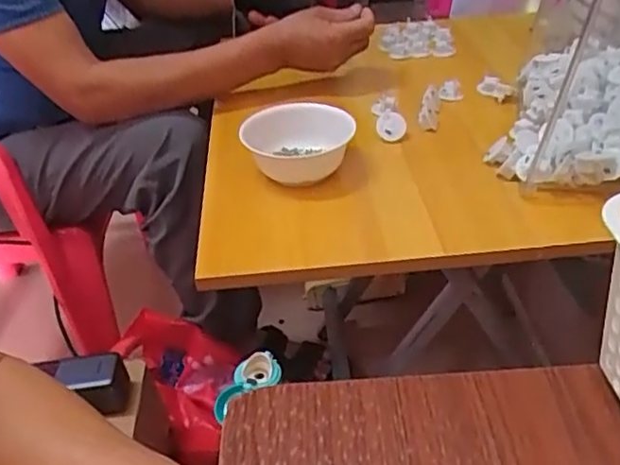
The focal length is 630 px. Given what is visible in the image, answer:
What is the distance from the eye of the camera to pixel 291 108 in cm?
69.6

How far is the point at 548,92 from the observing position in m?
0.697

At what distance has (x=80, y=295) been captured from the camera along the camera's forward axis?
100.1 cm

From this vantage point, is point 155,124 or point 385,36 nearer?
point 155,124

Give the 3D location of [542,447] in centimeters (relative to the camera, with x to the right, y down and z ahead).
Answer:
(12.7, 11.7, 34.6)

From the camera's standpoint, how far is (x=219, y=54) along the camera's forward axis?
2.642ft

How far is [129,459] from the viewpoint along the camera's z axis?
28.2cm

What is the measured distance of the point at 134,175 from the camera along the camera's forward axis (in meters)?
0.797

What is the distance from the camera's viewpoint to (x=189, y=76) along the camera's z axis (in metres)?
0.788

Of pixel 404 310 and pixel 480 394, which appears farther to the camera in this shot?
pixel 404 310

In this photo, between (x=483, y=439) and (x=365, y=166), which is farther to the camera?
(x=365, y=166)

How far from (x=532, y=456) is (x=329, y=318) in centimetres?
87.3

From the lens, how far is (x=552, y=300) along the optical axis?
1.096 metres

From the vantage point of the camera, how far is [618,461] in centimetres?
34.0

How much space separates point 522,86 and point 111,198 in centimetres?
54.3

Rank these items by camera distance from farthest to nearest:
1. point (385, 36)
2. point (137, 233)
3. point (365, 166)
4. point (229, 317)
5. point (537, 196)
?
1. point (137, 233)
2. point (229, 317)
3. point (385, 36)
4. point (365, 166)
5. point (537, 196)

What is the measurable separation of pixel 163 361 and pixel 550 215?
0.648m

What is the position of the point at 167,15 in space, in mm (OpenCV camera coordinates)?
(-260, -396, 1152)

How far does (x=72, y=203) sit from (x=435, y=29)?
59.2 cm

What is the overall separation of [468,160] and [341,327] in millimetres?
455

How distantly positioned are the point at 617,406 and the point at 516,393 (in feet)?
0.179

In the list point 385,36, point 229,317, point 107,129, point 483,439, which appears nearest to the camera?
point 483,439

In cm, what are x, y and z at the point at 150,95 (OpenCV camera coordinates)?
(-19.8, -16.9, 78.2)
